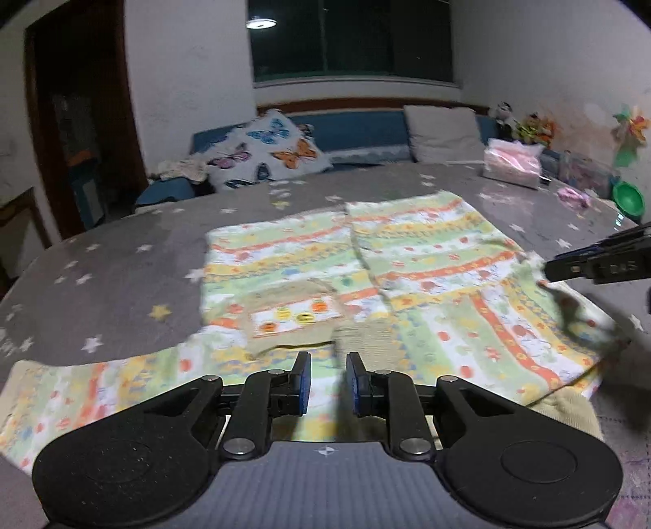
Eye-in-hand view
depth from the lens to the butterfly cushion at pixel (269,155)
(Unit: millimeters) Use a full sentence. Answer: The distance between the lens and the butterfly cushion at pixel (269,155) is 1419 millimeters.
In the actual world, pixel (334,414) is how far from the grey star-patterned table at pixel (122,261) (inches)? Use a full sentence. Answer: Pixel (334,414) and the grey star-patterned table at pixel (122,261) are 13.9 inches apart.
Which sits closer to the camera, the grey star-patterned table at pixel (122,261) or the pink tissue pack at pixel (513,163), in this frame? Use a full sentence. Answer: Of the grey star-patterned table at pixel (122,261) and the pink tissue pack at pixel (513,163), the one in front from the camera's view is the grey star-patterned table.
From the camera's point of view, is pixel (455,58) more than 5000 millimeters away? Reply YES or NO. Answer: NO
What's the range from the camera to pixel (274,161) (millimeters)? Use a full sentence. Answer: In this image, the depth of pixel (274,161) is roughly 1420 millimeters.
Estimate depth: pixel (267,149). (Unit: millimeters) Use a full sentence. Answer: The distance from the camera to pixel (267,149) is 1425 millimeters.
